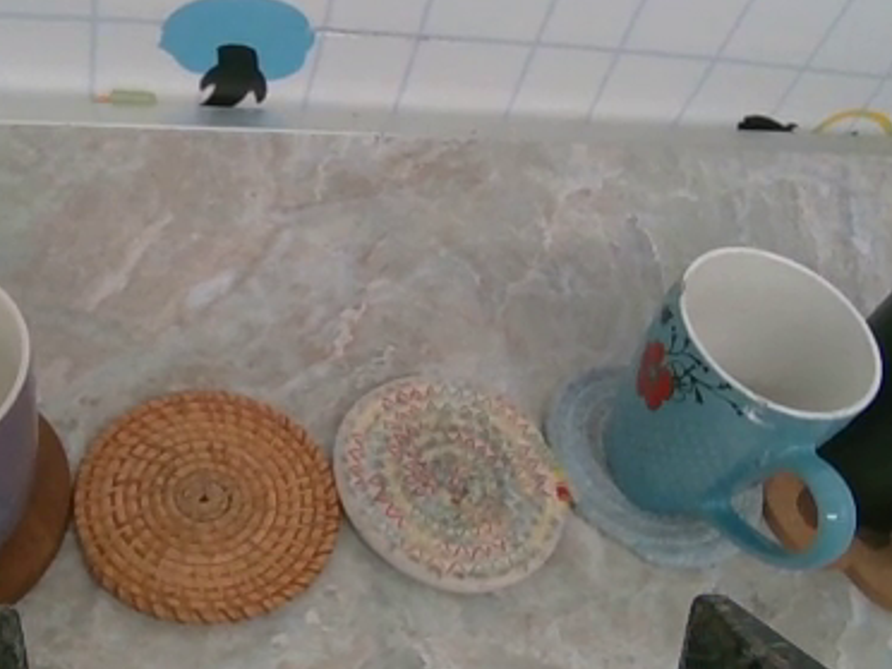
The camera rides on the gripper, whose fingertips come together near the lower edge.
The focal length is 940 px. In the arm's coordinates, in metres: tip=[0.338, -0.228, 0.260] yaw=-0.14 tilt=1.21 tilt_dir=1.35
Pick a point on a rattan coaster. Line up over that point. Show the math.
Rattan coaster: pixel (207, 497)
Going straight down, the gripper lands: below the image
Gap right in the image: about -0.007 m
Gap up in the image: about 0.164 m
Image right, in the arm's axes = (cos(yaw), sin(yaw)) = (cos(-0.14), sin(-0.14)) = (0.990, -0.140)
Image up, in the arm's axes = (-sin(yaw), cos(yaw)) = (0.140, 0.990)
Move = gap right * image right + gap up * image up = -0.007 * (0.990, -0.140) + 0.164 * (0.140, 0.990) = (0.016, 0.163) m
New position = tip + move = (0.338, -0.228) + (0.016, 0.163) = (0.354, -0.065) m
Distance to move = sqrt(0.016^2 + 0.163^2) = 0.164 m
Lined up before the move (within 0.02 m)? 0.164 >= 0.02, so no
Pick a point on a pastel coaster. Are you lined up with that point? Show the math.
Pastel coaster: pixel (451, 490)
Going straight down, the gripper lands: below the image
Gap right in the image: about 0.096 m
Gap up in the image: about 0.177 m
Image right, in the arm's axes = (cos(yaw), sin(yaw)) = (cos(-0.14), sin(-0.14)) = (0.990, -0.140)
Image up, in the arm's axes = (-sin(yaw), cos(yaw)) = (0.140, 0.990)
Move = gap right * image right + gap up * image up = 0.096 * (0.990, -0.140) + 0.177 * (0.140, 0.990) = (0.120, 0.162) m
New position = tip + move = (0.338, -0.228) + (0.120, 0.162) = (0.458, -0.066) m
Distance to move = sqrt(0.120^2 + 0.162^2) = 0.202 m
Lined up (within 0.02 m)? 0.202 >= 0.02, so no
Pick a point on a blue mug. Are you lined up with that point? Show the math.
Blue mug: pixel (761, 360)
Going straight down, the gripper lands: below the image
Gap right in the image: about 0.219 m
Gap up in the image: about 0.218 m
Image right, in the arm's axes = (cos(yaw), sin(yaw)) = (cos(-0.14), sin(-0.14)) = (0.990, -0.140)
Image up, in the arm's axes = (-sin(yaw), cos(yaw)) = (0.140, 0.990)
Move = gap right * image right + gap up * image up = 0.219 * (0.990, -0.140) + 0.218 * (0.140, 0.990) = (0.247, 0.185) m
New position = tip + move = (0.338, -0.228) + (0.247, 0.185) = (0.585, -0.043) m
Distance to move = sqrt(0.247^2 + 0.185^2) = 0.309 m
Lined up (within 0.02 m)? 0.309 >= 0.02, so no
